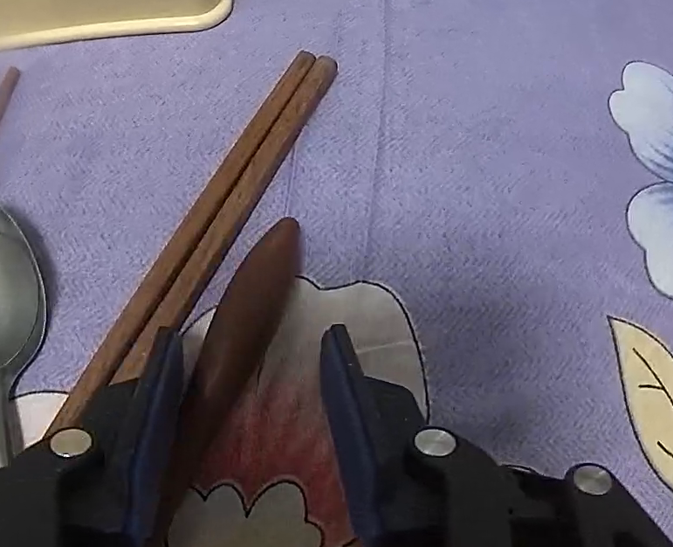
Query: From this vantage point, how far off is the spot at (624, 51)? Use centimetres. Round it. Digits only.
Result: 19
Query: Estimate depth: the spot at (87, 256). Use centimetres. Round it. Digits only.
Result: 14
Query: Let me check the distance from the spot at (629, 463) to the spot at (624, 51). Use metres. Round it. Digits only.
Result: 0.16
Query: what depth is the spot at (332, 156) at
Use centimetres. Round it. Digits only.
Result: 16
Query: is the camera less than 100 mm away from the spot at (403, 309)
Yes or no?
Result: no
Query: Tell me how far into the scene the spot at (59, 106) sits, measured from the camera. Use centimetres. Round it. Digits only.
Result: 17
